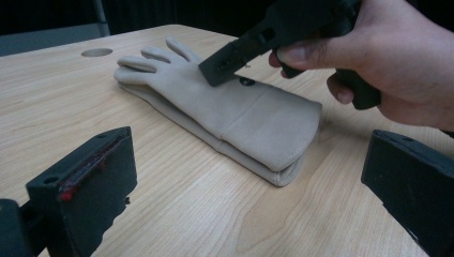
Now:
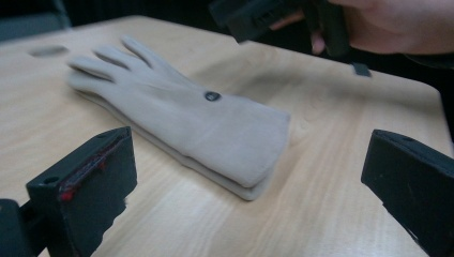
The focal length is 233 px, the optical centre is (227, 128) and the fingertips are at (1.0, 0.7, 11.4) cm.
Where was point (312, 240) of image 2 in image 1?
[340, 226]
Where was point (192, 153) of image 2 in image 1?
[226, 137]
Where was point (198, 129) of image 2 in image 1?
[232, 113]
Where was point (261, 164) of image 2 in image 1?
[291, 150]
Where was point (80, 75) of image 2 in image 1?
[126, 69]
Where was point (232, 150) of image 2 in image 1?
[263, 135]
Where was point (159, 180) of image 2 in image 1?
[195, 162]
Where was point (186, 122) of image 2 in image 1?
[222, 107]
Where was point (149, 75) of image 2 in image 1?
[187, 67]
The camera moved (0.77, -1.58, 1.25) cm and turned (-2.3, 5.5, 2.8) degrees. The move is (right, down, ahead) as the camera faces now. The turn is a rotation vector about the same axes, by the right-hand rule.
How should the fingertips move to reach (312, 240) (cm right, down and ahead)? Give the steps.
In image 1: (340, 226)
Lens distortion: small
Without the rotation = (340, 226) rotated by (2.3, -5.5, -2.8) degrees = (316, 207)
Parallax in y = 207 - 240 = -33 px
Pixels from centre = 207 - 128 = 79 px
Depth = (focal length * move down - pixels from centre * move ahead) / parallax = (233 * (-1.58) - 79 * 1.25) / (-33) = (-368.14 - 98.75) / (-33) = -466.89 / (-33) = 14.1 cm
Right of the camera = (x - centre x) * depth / focal length = (312 - 227) * 14.1 / 233 = 5.1 cm
Down from the camera = (y - centre y) * depth / focal length = (240 - 128) * 14.1 / 233 = 6.8 cm
From the fingertips = (right, down, depth) - fingertips = (5.1, 6.8, 14.1) - (1.0, 0.7, 11.4) = (4.1, 6.1, 2.7) cm
Between the fingers? no
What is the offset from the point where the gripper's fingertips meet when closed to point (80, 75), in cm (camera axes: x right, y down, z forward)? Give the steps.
In image 1: (126, 69)
Lens distortion: small
Without the rotation = (126, 69) rotated by (2.3, -5.5, -2.8) degrees = (94, 62)
Parallax in x = 94 - 80 = 14 px
Pixels from centre = 94 - 227 = -133 px
Depth = (focal length * move right - pixels from centre * move ahead) / parallax = (233 * 0.77 - (-133) * 1.25) / 14 = (179.41 - (-166.25)) / 14 = 345.66 / 14 = 24.7 cm
Right of the camera = (x - centre x) * depth / focal length = (80 - 227) * 24.7 / 233 = -15.6 cm
Down from the camera = (y - centre y) * depth / focal length = (75 - 128) * 24.7 / 233 = -5.6 cm
From the fingertips = (right, down, depth) - fingertips = (-15.6, -5.6, 24.7) - (1.0, 0.7, 11.4) = (-16.6, -6.3, 13.3) cm
Between the fingers? no
